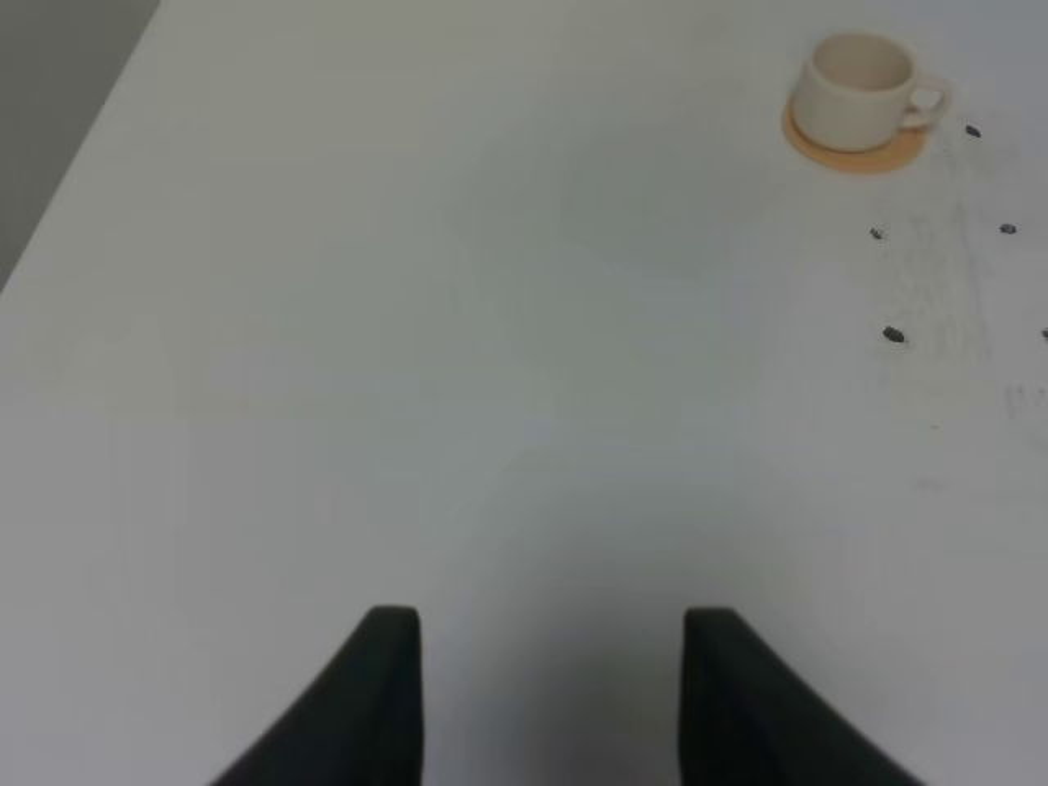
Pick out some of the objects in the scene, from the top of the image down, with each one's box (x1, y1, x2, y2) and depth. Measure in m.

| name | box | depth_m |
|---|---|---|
| beige cup | [793, 33, 951, 152] | 0.475 |
| round orange coaster | [783, 105, 927, 174] | 0.510 |

